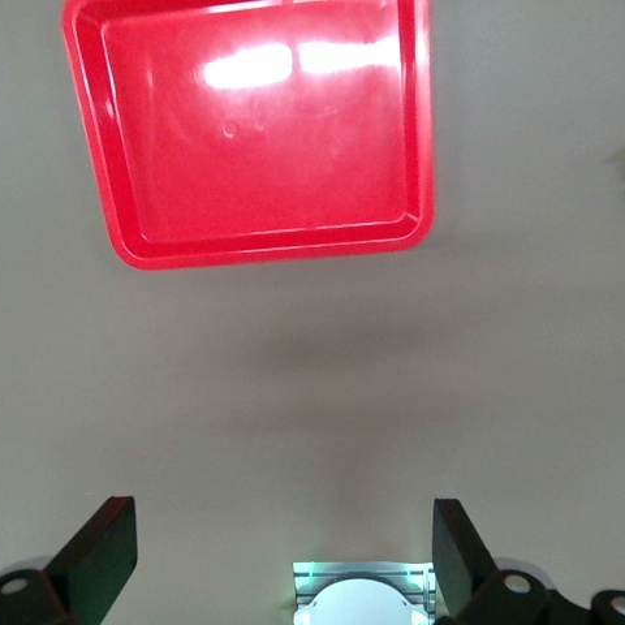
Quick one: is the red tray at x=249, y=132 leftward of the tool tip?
Yes
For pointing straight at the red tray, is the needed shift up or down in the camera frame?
up
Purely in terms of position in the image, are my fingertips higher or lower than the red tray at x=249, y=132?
Lower
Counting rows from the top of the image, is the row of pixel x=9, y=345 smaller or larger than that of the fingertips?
Smaller
